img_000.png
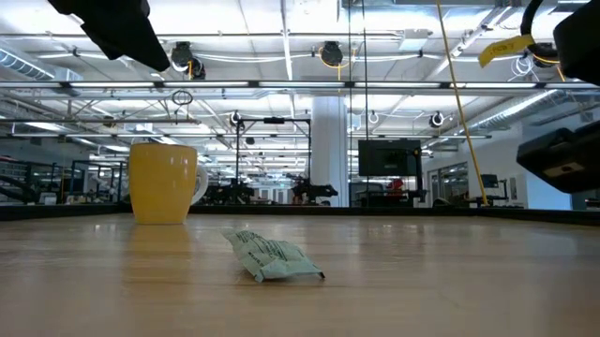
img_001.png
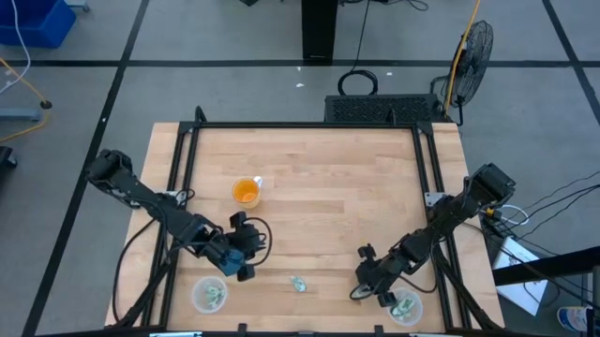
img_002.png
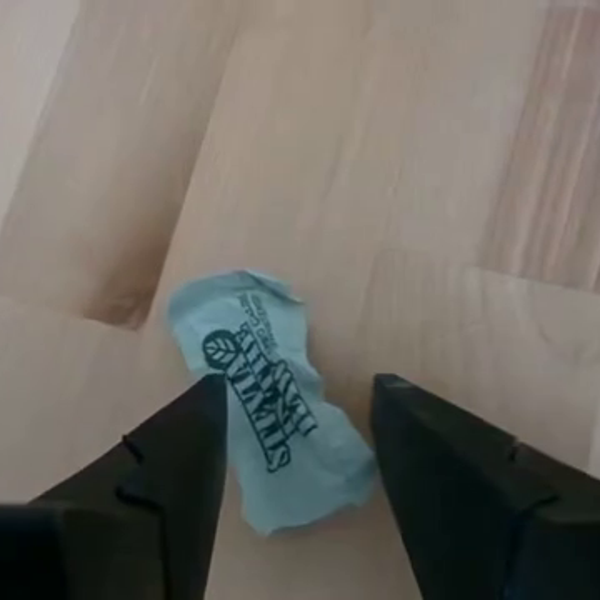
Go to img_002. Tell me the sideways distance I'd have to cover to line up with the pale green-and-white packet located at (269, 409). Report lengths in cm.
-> 0.6 centimetres to the left
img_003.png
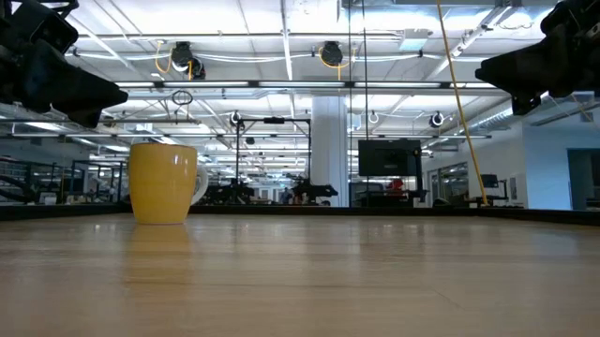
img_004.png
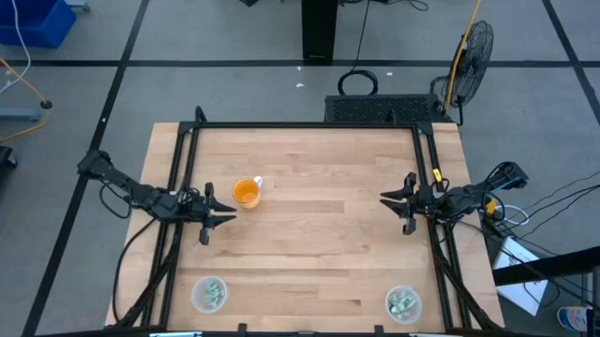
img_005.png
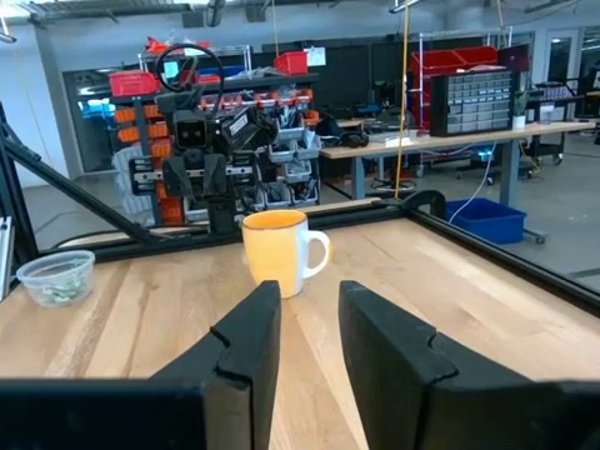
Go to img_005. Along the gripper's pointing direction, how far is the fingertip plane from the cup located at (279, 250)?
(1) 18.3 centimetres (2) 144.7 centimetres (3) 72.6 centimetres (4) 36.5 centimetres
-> 4
